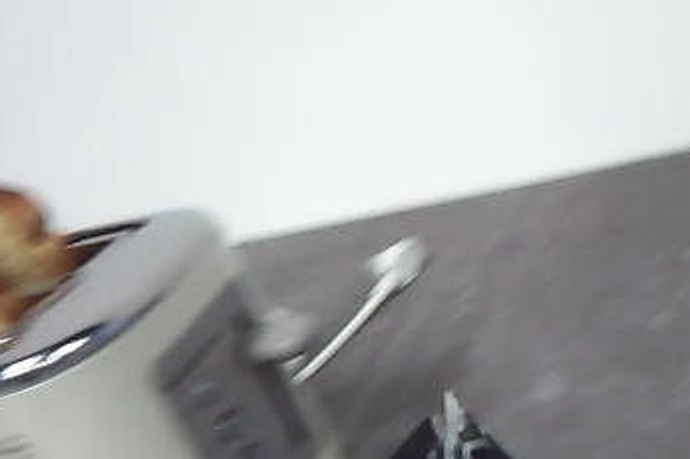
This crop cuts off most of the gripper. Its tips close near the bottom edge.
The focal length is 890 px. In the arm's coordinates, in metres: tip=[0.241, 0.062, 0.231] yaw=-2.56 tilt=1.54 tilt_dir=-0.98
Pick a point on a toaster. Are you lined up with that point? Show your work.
Toaster: pixel (122, 454)
Where the gripper would land if lowered vertically: below the picture
Error right in the picture ≈ -0.160 m
Error up in the picture ≈ 0.188 m
Picture right, in the arm's axes = (cos(yaw), sin(yaw)) = (cos(-2.56), sin(-2.56)) = (-0.836, -0.549)
Picture up, in the arm's axes = (-sin(yaw), cos(yaw)) = (0.549, -0.836)
Move = error right × picture right + error up × picture up = -0.160 × (-0.836, -0.549) + 0.188 × (0.549, -0.836) = (0.237, -0.069) m
Target = tip + move = (0.241, 0.062) + (0.237, -0.069) = (0.478, -0.007) m
Length of the move = √(0.237² + (-0.069)²) = 0.247 m
Lined up (within 0.02 m)? 0.247 ≥ 0.02, so no
